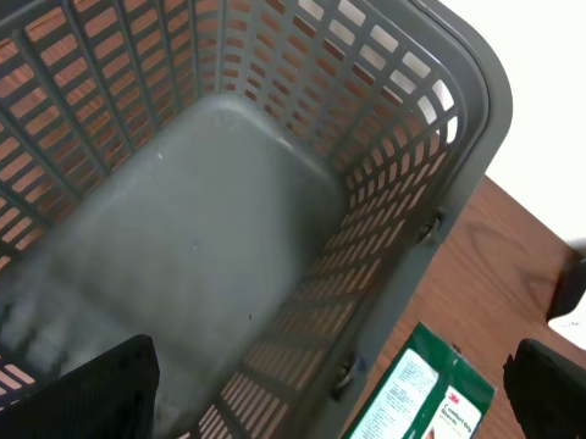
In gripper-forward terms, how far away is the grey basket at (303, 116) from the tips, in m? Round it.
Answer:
I'd say 0.41 m.
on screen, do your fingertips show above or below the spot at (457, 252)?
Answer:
In the 2D image, the fingertips are below the spot at (457, 252).
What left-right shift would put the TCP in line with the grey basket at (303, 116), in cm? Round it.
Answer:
4 cm to the left, approximately.
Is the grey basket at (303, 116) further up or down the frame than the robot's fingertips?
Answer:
The grey basket at (303, 116) is further up in the frame.
